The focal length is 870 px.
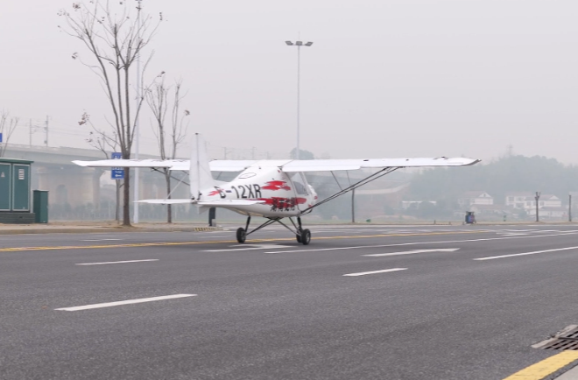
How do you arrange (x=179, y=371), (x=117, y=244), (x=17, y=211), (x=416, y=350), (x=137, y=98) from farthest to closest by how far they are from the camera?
(x=137, y=98) → (x=17, y=211) → (x=117, y=244) → (x=416, y=350) → (x=179, y=371)

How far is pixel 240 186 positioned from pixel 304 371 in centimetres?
1561

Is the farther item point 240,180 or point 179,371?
point 240,180

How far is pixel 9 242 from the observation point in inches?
877

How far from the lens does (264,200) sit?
21.8m

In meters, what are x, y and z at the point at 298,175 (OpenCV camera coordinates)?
(0.25, -0.40, 23.98)

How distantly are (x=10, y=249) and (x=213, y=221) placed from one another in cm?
2655

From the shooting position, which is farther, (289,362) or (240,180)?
(240,180)

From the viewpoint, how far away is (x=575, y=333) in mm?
7582

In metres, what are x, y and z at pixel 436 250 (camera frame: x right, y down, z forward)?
(3.50, 1.44, 20.66)

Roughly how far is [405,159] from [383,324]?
15.9 m

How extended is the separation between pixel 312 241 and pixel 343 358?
2037cm

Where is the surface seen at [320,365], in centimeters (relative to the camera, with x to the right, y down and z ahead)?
(21, 117, 581)

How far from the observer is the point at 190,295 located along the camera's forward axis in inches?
380

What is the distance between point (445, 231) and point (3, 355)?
36.8 m

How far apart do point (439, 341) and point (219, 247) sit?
1388 centimetres

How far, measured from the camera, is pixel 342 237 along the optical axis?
29.8 metres

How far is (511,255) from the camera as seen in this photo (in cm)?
1923

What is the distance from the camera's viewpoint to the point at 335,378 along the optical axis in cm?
542

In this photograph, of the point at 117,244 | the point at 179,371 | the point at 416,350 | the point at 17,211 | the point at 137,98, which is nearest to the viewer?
the point at 179,371

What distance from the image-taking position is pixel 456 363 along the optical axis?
607cm

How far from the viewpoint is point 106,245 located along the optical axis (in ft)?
66.9

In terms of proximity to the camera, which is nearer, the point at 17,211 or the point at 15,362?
the point at 15,362
